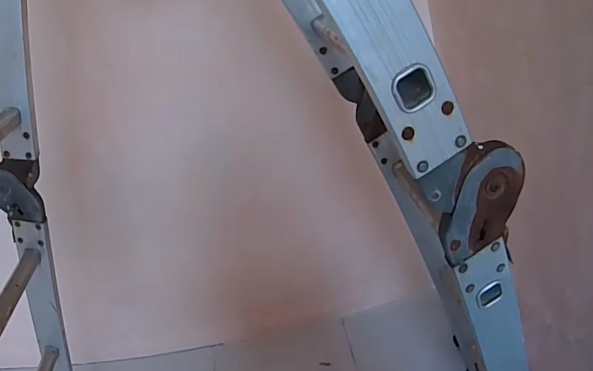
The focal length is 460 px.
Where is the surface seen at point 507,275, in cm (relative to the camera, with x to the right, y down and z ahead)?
(23.8, 10.1, 46.6)

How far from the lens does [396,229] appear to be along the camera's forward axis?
1259 millimetres

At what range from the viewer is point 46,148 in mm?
930

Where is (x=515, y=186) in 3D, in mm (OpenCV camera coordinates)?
(216, 7, 413)

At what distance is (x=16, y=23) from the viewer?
522mm

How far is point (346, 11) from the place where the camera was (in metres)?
0.312

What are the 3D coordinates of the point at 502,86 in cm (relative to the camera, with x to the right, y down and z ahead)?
(40.5, -16.9, 80.9)

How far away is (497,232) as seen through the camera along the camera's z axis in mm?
435

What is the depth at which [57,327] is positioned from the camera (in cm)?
80.2

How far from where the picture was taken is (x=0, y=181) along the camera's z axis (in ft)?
2.086

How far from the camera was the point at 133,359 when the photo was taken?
129.6cm

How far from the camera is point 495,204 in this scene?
1.371ft
